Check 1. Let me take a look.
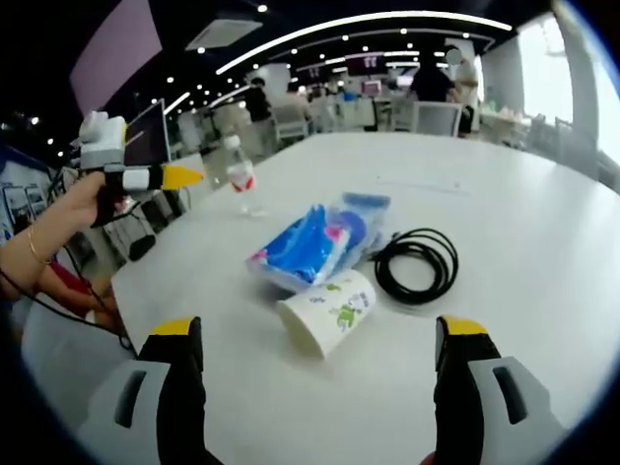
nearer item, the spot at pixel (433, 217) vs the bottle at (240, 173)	The spot at pixel (433, 217)
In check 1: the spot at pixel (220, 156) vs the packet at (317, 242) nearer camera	The packet at (317, 242)
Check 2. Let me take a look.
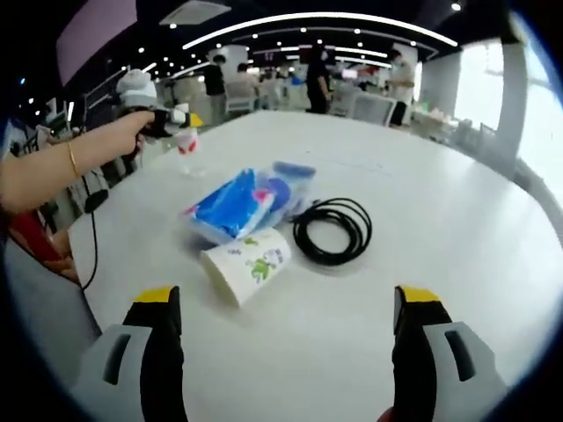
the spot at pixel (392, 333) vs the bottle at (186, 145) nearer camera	The spot at pixel (392, 333)
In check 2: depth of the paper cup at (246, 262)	0.16 m
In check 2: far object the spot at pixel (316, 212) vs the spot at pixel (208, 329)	The spot at pixel (316, 212)
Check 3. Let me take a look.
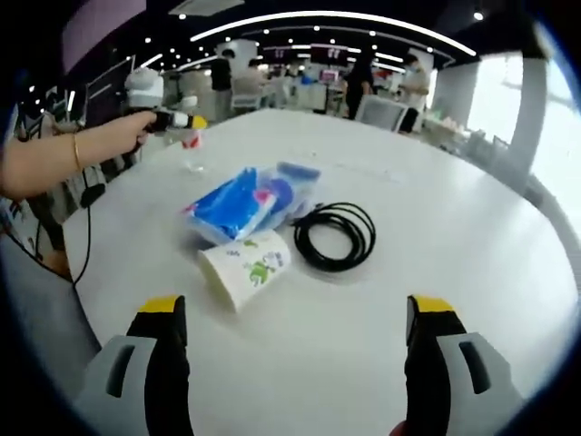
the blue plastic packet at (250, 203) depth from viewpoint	0.27 m
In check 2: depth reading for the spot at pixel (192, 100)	3.69 m
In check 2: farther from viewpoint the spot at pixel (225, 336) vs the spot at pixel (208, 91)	The spot at pixel (208, 91)
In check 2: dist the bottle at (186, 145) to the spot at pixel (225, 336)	0.36 m
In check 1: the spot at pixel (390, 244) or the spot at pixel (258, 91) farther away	The spot at pixel (258, 91)
